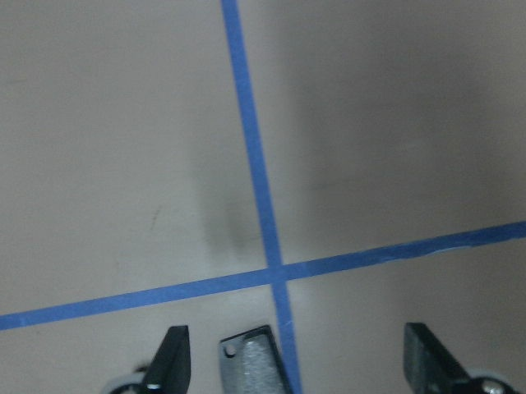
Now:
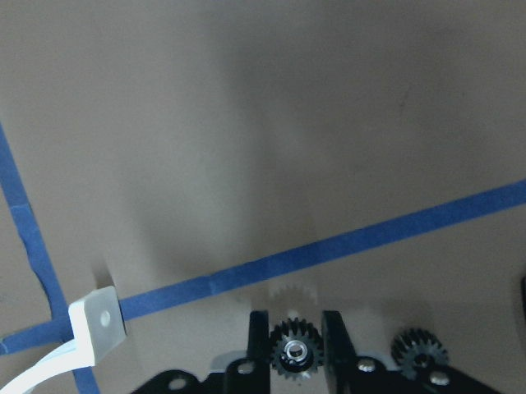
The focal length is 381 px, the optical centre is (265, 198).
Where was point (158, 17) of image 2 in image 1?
[11, 143]
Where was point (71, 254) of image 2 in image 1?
out of view
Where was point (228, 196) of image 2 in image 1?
[41, 261]
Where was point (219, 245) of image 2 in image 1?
[32, 293]
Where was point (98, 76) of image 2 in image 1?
out of view
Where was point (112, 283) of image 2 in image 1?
out of view
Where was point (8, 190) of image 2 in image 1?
out of view
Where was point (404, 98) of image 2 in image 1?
[159, 213]
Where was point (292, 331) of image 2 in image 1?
on the gripper
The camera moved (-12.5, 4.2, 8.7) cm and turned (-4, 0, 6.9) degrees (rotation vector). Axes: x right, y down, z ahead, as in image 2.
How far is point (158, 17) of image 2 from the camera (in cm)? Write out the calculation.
Match in image 1: (11, 143)
Lens distortion: small
With the camera's turn undone = (11, 143) rotated by (4, 0, -6.9) degrees = (2, 147)
Disparity in x = 2 − 158 = -156 px
Pixels from centre = 2 − 265 = -263 px
Depth = (focal length × move right − pixels from centre × move ahead) / disparity = (381 × (-12.5) − (-263) × 8.7) / (-156) = (-4762.5 − (-2288.1)) / (-156) = -2474.4 / (-156) = 15.9 cm
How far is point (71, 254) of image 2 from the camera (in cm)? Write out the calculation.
Match in image 1: out of view, so can't triangulate
Estimated depth ≈ 17.0 cm
